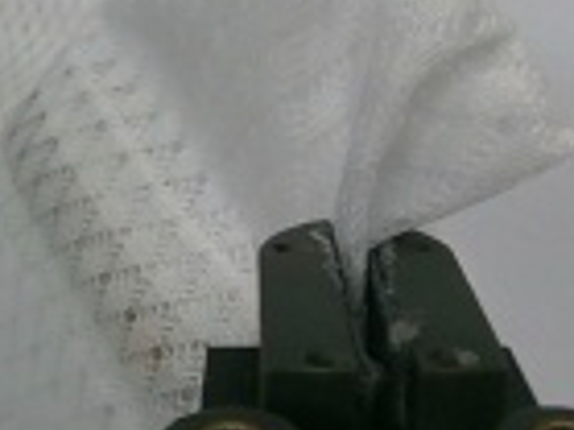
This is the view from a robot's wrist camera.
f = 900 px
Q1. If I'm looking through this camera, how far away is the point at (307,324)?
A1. 88 millimeters

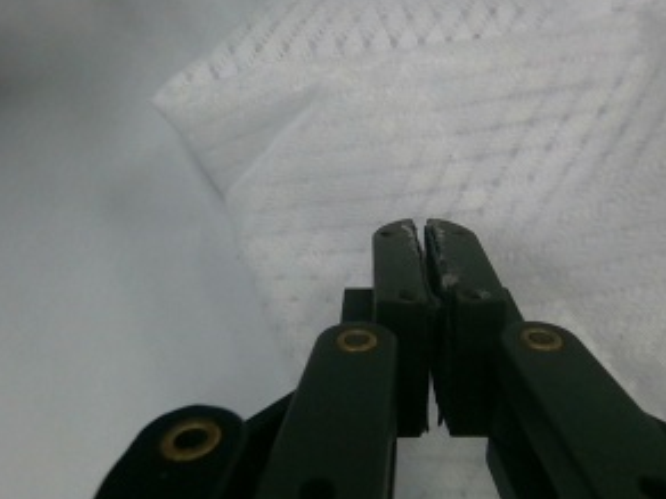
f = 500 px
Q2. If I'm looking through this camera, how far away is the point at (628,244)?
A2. 101 millimeters

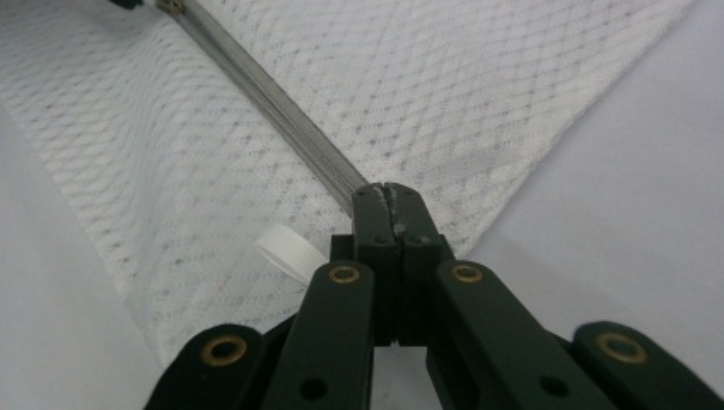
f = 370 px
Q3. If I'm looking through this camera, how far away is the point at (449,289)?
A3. 65 millimeters

